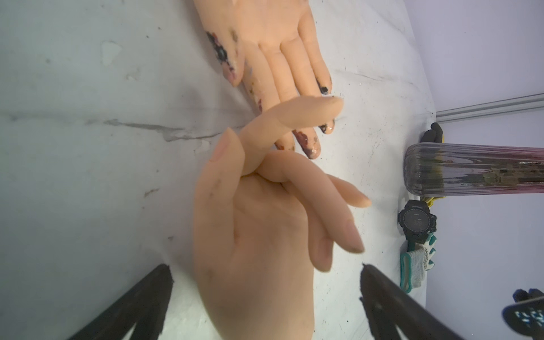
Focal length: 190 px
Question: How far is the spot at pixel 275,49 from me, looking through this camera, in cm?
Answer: 12.1 cm.

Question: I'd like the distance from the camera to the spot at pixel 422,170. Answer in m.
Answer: 0.371 m.

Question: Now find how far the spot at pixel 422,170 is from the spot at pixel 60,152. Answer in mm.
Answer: 483 mm.

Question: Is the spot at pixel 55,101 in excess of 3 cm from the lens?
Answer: Yes.

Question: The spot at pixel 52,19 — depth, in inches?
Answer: 2.9 in.

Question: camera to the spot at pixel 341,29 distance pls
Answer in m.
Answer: 0.221 m.

